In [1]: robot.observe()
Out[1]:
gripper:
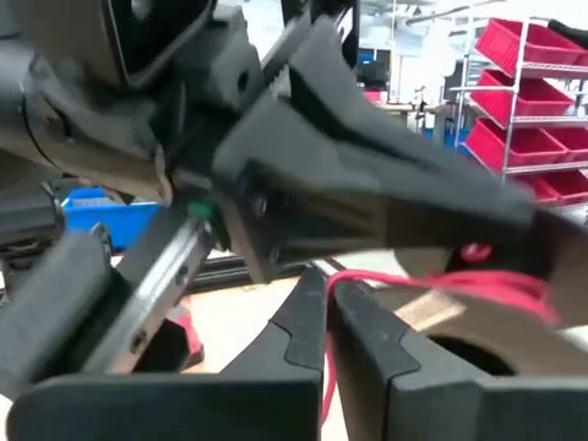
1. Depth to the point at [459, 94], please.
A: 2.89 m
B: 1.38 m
A: 2.89 m
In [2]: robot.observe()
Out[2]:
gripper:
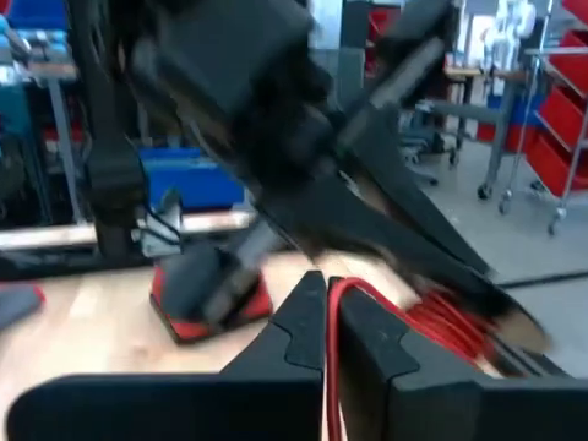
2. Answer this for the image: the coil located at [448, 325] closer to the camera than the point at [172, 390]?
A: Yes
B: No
B: No
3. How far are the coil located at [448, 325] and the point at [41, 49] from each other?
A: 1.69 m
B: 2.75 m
B: 2.75 m
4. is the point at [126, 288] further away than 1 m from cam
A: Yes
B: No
B: No
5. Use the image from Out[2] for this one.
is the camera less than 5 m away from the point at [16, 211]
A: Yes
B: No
A: Yes
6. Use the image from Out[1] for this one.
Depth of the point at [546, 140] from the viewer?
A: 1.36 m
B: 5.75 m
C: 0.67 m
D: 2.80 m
D: 2.80 m
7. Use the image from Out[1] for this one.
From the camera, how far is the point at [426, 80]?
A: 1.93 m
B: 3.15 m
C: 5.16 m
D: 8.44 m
B: 3.15 m
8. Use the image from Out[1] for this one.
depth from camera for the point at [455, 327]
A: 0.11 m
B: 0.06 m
A: 0.11 m
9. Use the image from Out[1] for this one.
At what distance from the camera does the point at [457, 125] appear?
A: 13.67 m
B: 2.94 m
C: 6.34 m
B: 2.94 m
